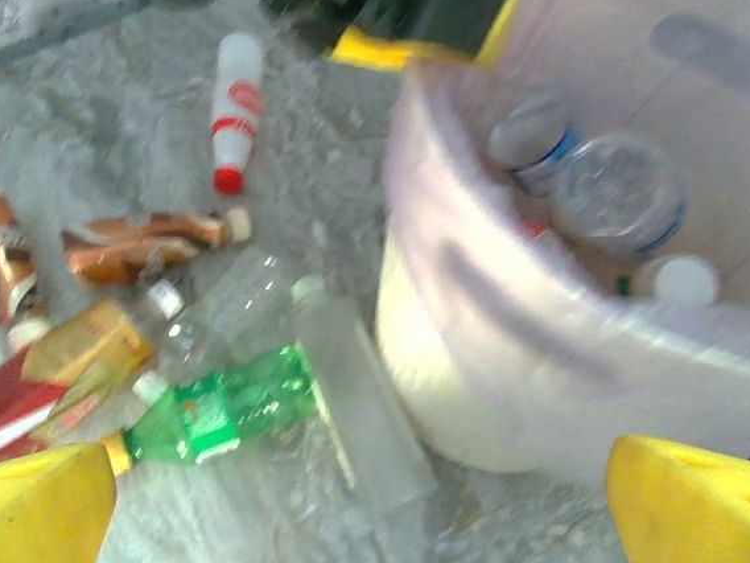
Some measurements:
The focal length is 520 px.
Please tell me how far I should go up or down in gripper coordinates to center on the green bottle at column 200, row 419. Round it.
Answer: 19 cm down
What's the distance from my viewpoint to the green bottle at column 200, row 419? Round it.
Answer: Roughly 37 cm
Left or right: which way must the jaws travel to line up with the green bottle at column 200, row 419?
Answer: Left
